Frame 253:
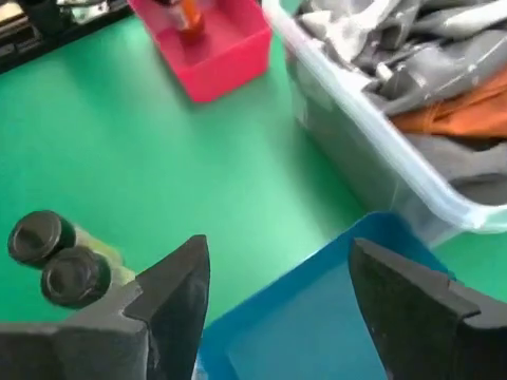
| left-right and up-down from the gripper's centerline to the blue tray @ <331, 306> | right 63 millimetres and down 149 millimetres |
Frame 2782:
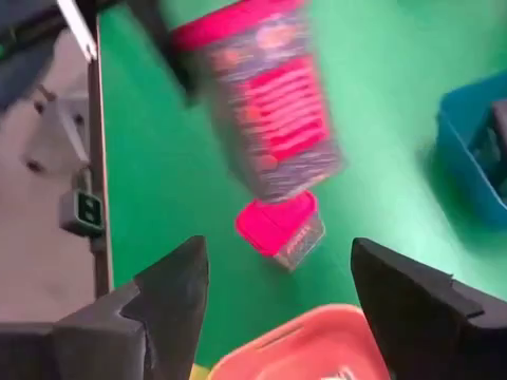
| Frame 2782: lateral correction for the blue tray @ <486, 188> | right |
